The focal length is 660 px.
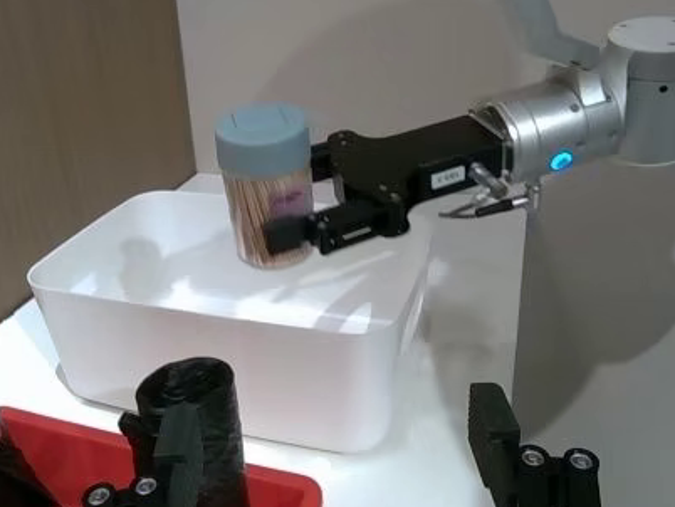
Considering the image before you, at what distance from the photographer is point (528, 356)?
3.366 ft

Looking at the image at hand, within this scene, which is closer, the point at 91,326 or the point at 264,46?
the point at 91,326

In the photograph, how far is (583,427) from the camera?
3.469ft

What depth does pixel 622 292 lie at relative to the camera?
93.8cm

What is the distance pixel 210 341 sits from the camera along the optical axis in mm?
466

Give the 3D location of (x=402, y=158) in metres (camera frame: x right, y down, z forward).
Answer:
(0.037, -0.055, 0.378)

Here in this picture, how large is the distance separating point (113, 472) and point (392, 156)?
0.854 ft

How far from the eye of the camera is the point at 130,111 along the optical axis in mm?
822

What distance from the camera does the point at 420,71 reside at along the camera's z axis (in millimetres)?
843

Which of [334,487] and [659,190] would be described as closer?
[334,487]

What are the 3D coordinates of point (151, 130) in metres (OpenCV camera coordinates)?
(-0.252, -0.168, 0.878)

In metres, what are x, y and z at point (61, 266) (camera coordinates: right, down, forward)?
(-0.230, 0.010, 0.541)

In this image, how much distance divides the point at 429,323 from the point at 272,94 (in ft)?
1.414

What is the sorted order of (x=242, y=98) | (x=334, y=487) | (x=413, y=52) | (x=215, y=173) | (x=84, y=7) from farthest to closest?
(x=215, y=173), (x=242, y=98), (x=413, y=52), (x=84, y=7), (x=334, y=487)

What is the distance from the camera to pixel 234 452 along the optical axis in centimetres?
32.9

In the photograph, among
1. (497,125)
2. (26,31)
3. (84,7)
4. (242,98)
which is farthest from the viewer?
(242,98)

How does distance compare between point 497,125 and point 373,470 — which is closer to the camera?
point 497,125

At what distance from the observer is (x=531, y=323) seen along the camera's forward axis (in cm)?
99.6

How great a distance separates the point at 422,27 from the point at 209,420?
645 mm

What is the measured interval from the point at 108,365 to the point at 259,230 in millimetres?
229

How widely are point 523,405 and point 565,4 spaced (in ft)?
2.002

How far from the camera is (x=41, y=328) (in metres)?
0.644

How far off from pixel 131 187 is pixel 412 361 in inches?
17.98
